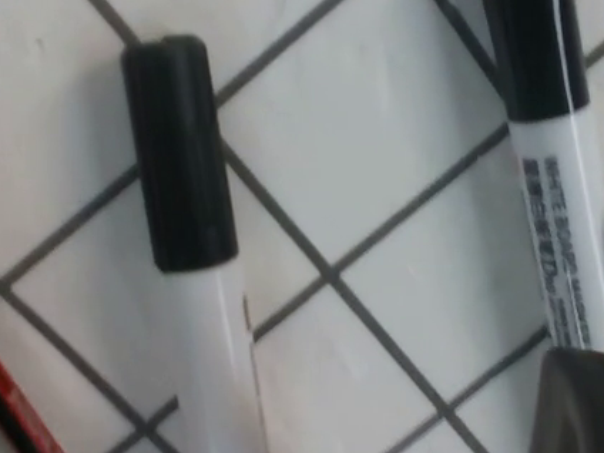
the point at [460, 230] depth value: 169 mm
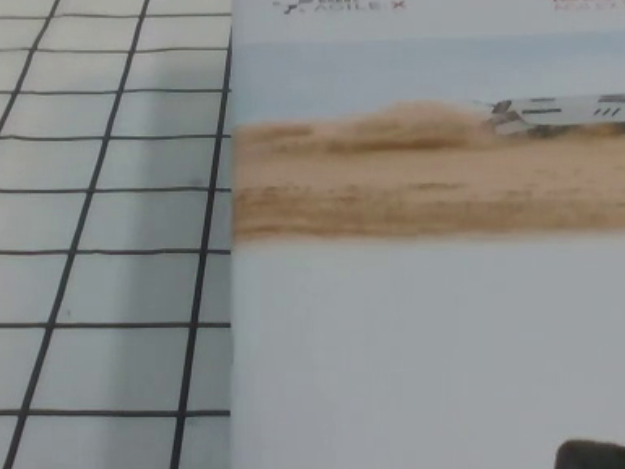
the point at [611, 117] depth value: 334 mm
